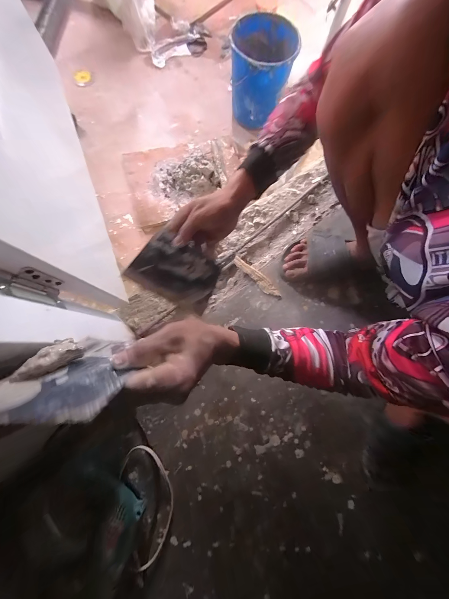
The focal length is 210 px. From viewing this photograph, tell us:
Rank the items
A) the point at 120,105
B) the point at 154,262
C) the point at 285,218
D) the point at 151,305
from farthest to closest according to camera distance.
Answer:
1. the point at 120,105
2. the point at 285,218
3. the point at 151,305
4. the point at 154,262

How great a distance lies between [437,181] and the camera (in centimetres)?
21.5

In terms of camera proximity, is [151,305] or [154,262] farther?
[151,305]

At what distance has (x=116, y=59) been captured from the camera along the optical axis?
3.423 feet

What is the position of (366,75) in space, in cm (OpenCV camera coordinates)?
(13.7, -21.6, 20.5)

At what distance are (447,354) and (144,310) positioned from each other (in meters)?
0.52

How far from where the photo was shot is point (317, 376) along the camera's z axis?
29.5 cm

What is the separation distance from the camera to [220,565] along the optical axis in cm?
45.5

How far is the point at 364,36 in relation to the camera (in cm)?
19.3

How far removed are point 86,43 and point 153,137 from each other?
0.58 m

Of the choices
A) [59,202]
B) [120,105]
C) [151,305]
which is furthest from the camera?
[120,105]

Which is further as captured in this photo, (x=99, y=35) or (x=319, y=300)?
(x=99, y=35)

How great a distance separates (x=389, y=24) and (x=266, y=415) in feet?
1.93

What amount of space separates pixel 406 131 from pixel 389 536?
0.75m

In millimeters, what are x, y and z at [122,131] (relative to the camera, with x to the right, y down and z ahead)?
(-463, -760, 965)

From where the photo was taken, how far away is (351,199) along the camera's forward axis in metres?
0.32

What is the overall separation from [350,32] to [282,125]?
13.9 cm

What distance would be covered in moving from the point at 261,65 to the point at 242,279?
0.79 m

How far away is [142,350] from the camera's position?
20.7 cm

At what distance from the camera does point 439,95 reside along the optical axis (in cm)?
19.5

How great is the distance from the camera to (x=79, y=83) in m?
1.01

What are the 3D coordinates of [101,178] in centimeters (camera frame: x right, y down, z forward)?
(-51.9, -51.0, 89.7)
